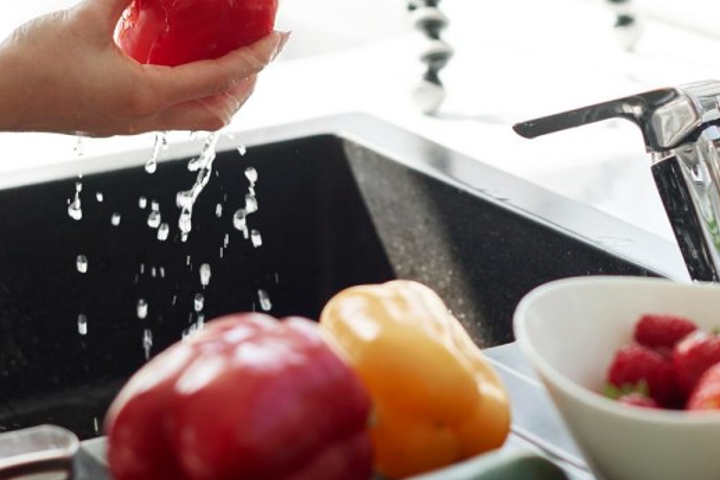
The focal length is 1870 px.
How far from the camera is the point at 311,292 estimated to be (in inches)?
58.6

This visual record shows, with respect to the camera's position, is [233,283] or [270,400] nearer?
[270,400]

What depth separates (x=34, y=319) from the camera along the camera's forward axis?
4.54 feet

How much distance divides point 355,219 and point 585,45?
373mm

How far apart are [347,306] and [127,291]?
581 mm

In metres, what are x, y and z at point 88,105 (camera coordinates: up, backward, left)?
(0.07, -1.01, 0.15)

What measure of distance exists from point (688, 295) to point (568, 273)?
1.27ft

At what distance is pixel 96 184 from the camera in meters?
1.39

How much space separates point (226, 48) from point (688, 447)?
19.8 inches

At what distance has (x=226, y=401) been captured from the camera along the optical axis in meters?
0.73

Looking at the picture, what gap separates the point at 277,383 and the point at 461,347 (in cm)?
15

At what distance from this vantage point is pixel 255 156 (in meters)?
1.45

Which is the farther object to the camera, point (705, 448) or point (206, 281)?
point (206, 281)

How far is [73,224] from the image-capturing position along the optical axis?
1.39m

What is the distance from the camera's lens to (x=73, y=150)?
1507 millimetres

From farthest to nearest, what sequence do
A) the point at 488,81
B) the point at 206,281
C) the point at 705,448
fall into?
the point at 488,81 → the point at 206,281 → the point at 705,448

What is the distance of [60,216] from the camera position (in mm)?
1382

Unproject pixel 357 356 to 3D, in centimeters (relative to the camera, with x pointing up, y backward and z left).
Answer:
(-5, -83, 0)

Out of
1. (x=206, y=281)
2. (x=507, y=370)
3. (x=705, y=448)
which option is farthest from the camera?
(x=206, y=281)

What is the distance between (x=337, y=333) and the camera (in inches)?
33.7

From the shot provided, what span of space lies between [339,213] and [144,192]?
0.16 m

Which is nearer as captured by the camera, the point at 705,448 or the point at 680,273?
the point at 705,448

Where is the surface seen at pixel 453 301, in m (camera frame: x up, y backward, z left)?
(-0.04, -1.36, -0.07)
